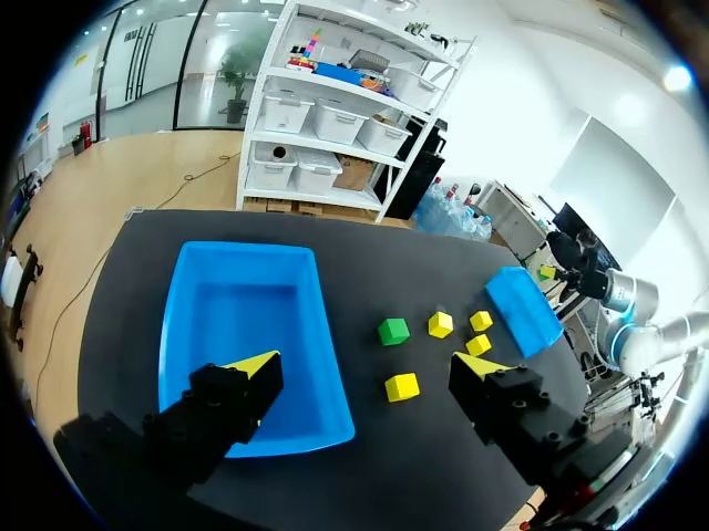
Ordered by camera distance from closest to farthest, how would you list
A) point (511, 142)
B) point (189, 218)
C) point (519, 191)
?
point (189, 218), point (511, 142), point (519, 191)

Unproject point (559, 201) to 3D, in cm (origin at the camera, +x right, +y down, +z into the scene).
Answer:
(306.5, -108.2, 259.9)

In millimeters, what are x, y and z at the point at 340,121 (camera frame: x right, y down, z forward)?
(-147, -893, 1183)

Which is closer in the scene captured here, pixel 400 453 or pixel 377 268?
pixel 400 453

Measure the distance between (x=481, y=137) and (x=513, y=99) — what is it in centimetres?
70.3

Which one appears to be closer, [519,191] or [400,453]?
[400,453]

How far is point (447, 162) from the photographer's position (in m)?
2.172

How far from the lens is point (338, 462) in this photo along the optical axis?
0.190 metres

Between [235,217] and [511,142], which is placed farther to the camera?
[511,142]

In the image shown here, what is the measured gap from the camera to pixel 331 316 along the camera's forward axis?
320 millimetres

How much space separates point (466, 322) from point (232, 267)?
1.381 feet

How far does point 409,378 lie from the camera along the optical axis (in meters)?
0.270

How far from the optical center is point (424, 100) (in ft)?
3.908

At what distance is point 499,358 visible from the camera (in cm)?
39.4

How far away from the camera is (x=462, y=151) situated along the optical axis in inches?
82.97

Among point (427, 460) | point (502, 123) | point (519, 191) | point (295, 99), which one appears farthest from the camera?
point (519, 191)

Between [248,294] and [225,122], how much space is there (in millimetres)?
2987

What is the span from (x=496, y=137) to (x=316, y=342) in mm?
2862

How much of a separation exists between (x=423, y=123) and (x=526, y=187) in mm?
2342

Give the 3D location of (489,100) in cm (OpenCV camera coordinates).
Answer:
(128.3, -177.0, 167.7)

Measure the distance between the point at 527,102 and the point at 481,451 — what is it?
321.2 centimetres

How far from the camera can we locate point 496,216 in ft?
8.938

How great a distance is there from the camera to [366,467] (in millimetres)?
195
